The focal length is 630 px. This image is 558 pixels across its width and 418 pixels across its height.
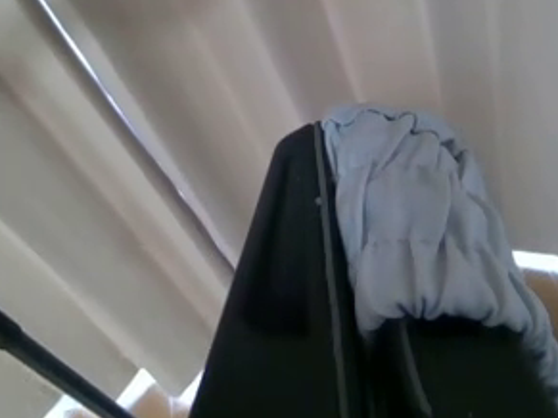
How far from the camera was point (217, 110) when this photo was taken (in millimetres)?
797

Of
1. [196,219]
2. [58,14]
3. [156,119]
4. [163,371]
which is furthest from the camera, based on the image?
[163,371]

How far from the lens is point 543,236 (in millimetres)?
1137

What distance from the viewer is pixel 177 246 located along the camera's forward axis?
0.958m

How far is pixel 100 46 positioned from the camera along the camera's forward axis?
0.647 meters

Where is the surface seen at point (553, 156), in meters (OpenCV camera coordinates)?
(0.421, -0.082, 0.954)

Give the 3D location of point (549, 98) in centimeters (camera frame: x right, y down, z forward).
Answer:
(37.6, -15.5, 85.9)

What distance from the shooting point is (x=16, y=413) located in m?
1.325

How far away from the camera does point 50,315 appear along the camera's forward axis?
1073mm

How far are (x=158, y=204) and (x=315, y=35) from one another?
312mm

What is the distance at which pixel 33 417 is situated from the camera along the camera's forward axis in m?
1.360

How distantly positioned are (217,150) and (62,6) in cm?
28.9

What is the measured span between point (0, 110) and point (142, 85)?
18.1cm

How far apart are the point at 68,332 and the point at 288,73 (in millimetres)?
670

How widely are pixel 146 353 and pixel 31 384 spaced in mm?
307

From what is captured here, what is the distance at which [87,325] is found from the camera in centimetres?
113.1

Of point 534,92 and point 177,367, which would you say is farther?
point 177,367

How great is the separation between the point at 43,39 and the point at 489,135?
61.8cm

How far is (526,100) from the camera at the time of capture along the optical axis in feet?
2.846

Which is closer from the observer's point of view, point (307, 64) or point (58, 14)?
point (58, 14)

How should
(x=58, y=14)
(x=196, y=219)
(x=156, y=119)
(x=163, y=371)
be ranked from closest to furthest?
(x=58, y=14) → (x=156, y=119) → (x=196, y=219) → (x=163, y=371)

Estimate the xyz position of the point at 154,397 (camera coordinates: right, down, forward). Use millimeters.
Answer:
(-262, 393, 1341)
